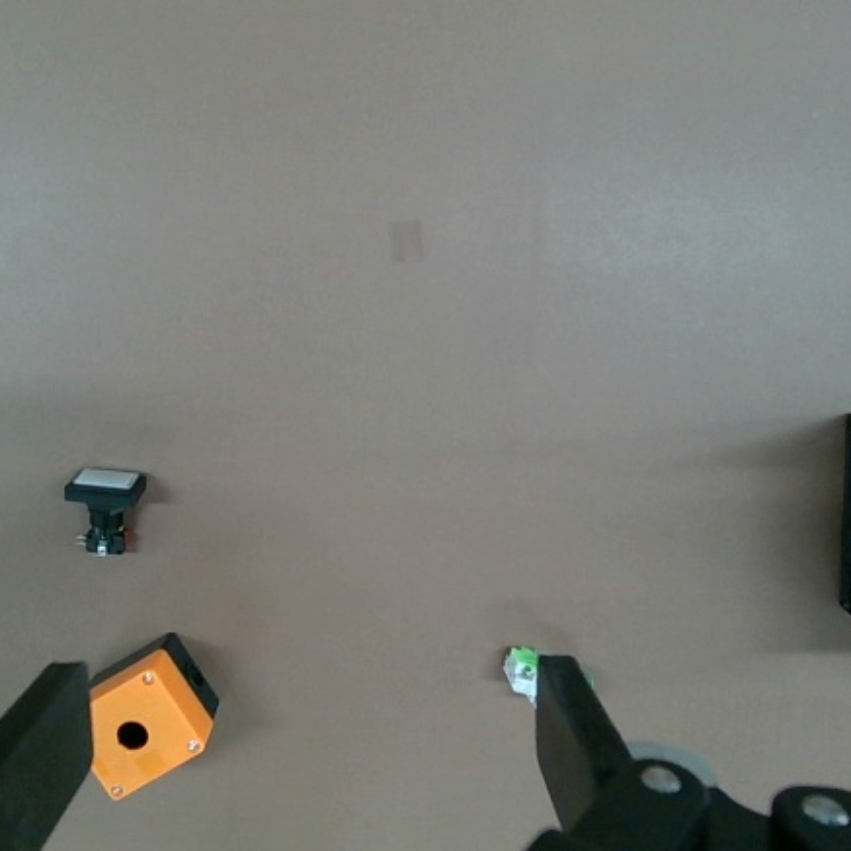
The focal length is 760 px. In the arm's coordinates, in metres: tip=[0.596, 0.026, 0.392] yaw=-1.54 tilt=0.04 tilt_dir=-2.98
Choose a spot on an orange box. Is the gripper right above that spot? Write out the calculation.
Orange box: pixel (153, 703)
Spot straight below the gripper: (349, 407)
Offset right in the image ≈ -0.139 m
Offset up in the image ≈ -0.195 m
Image right, in the arm's axes = (cos(yaw), sin(yaw)) = (cos(-1.54), sin(-1.54)) = (0.031, -1.000)
Image up, in the arm's axes = (-sin(yaw), cos(yaw)) = (1.000, 0.031)
Move = offset right × image right + offset up × image up = -0.139 × (0.031, -1.000) + (-0.195) × (1.000, 0.031) = (-0.199, 0.133) m
Goal = tip + move = (0.596, 0.026) + (-0.199, 0.133) = (0.397, 0.159) m
Distance to move = √((-0.199)² + 0.133²) = 0.239 m
Lined up (within 0.02 m)? 0.239 ≥ 0.02, so no
